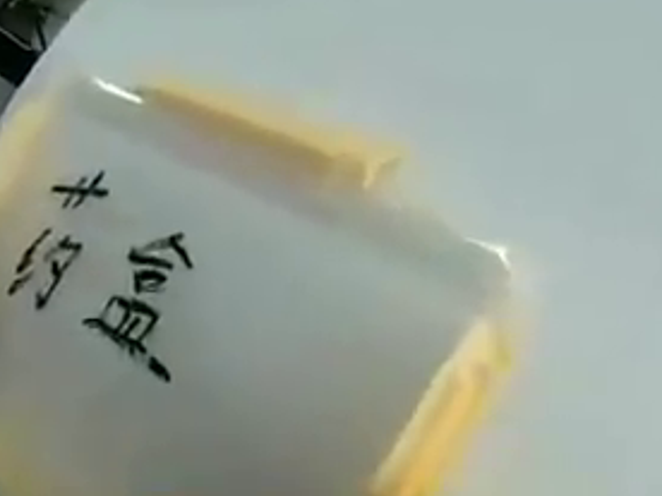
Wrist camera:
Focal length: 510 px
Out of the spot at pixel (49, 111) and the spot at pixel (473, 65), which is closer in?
The spot at pixel (473, 65)
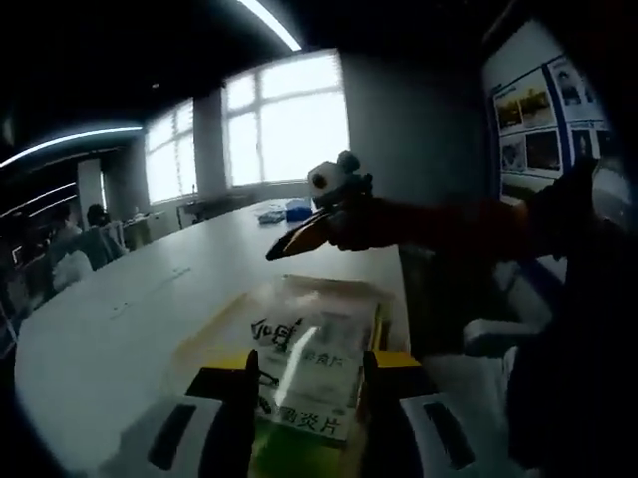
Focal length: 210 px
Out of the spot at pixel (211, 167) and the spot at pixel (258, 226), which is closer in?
The spot at pixel (258, 226)
